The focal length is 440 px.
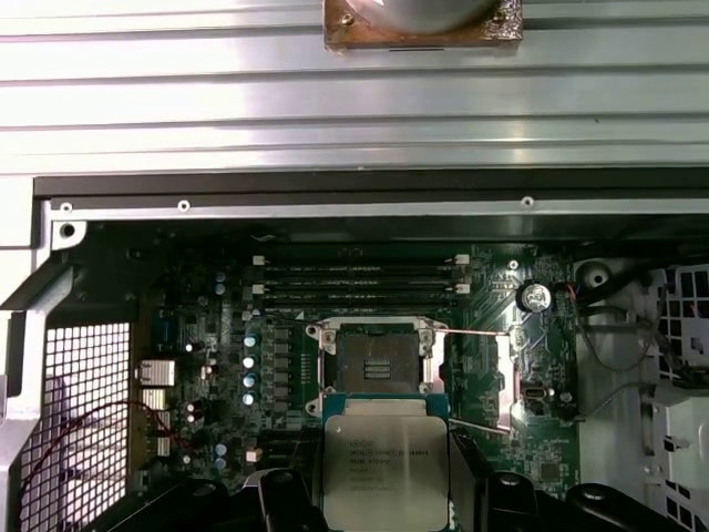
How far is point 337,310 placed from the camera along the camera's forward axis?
31.9 centimetres

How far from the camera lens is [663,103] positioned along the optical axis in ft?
1.103

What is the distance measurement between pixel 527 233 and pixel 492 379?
10.6 centimetres

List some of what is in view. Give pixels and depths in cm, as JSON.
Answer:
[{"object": "cpu cover", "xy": [486, 374], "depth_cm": 31.3}]

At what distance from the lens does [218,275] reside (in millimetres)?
324

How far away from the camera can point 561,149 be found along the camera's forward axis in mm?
337

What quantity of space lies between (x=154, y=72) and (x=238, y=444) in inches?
11.82

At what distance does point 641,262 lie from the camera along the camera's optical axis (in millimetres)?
329

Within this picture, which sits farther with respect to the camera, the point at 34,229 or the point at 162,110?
the point at 162,110

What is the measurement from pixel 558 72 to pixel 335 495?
0.346 meters

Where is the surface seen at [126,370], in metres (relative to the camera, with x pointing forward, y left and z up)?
(0.283, 0.149, -0.065)

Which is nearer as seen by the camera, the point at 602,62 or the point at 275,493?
the point at 275,493

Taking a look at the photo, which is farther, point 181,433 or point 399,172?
point 181,433

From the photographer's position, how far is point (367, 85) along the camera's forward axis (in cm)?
34.7

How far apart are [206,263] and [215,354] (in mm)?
67

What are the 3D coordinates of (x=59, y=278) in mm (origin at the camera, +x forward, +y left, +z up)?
(193, 132, -3)

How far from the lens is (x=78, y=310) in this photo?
0.768 feet

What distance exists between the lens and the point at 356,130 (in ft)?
1.130
